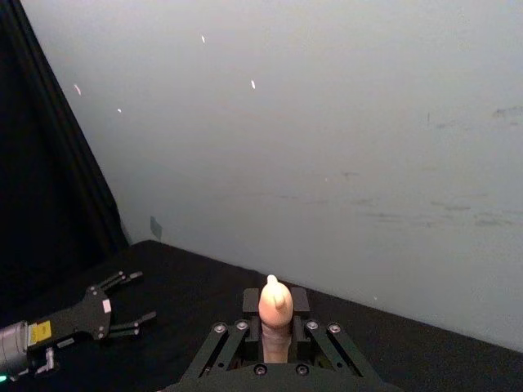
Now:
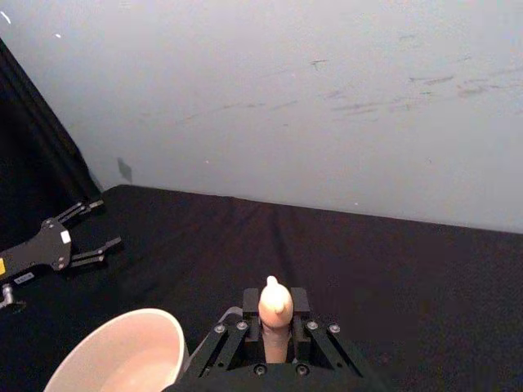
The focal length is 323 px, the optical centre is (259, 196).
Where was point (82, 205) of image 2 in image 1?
[123, 274]
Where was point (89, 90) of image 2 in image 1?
[137, 156]
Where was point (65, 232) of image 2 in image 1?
[107, 301]
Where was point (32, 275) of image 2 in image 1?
[72, 341]
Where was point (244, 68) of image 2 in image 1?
[282, 166]
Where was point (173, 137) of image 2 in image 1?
[208, 209]
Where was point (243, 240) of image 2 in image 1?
hidden
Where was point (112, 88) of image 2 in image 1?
[159, 159]
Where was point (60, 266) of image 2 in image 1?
[100, 336]
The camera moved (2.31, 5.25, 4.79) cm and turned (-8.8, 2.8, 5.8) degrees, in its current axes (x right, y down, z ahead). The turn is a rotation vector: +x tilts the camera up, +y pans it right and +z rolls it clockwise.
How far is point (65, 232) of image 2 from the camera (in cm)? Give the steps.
Match in image 1: (107, 301)
Lens distortion: small
With the camera's turn undone = (107, 301) rotated by (8.8, -2.8, -5.8) degrees = (103, 265)
Disparity in x = 103 − 65 = 38 px
Pixels from centre = 103 − 259 = -156 px
Depth = (focal length × move right − pixels from centre × move ahead) ÷ disparity = (323 × 2.31 − (-156) × 4.79) ÷ 38 = (746.13 − (-747.24)) ÷ 38 = 1493.37 ÷ 38 = 39.3 cm
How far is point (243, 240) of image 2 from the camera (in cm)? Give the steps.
Match in image 1: hidden, so can't triangulate
Depth by eye ≈ 49.3 cm
